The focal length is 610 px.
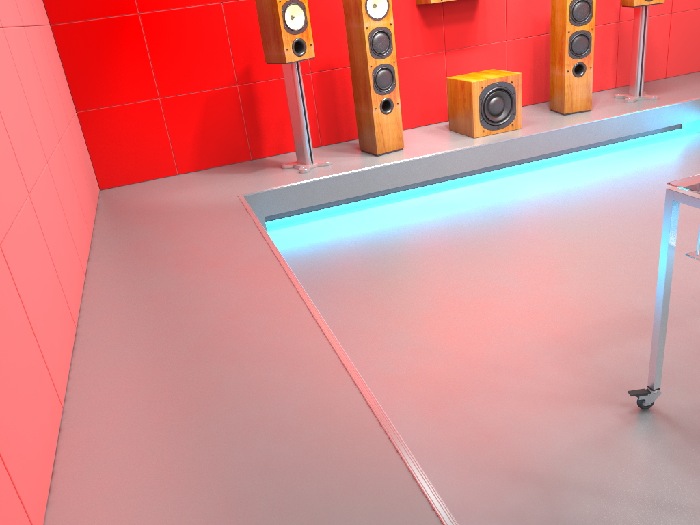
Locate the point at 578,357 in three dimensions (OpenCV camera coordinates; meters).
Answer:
(0.77, 0.32, 2.05)

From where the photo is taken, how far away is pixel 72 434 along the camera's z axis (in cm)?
159

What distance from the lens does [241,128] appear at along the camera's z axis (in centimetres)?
405

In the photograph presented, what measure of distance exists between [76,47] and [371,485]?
3.31m

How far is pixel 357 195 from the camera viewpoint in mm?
3634

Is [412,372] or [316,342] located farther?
[412,372]

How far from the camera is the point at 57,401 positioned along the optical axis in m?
1.67

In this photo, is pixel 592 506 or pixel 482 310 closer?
pixel 592 506

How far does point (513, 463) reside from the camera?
1648 millimetres

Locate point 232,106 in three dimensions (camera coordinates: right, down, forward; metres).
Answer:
(-0.77, -1.03, 3.98)

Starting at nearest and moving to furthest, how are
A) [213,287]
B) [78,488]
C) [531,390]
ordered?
[78,488] < [531,390] < [213,287]

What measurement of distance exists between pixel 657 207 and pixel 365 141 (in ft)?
5.75

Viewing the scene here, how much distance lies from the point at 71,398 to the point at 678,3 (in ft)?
17.0

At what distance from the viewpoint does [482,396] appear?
6.32ft

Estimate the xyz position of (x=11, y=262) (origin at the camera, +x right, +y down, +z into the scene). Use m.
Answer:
(-0.87, 0.00, 1.56)

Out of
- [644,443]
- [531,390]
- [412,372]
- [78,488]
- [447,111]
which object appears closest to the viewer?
[78,488]

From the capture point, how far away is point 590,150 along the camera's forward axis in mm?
4271

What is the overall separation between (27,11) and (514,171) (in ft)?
9.56

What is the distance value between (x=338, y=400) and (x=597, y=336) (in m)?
1.08

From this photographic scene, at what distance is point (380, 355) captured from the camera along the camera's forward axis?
2216 mm

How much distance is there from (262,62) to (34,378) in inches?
115

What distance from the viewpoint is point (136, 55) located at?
3.70 m

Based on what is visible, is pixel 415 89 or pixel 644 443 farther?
pixel 415 89
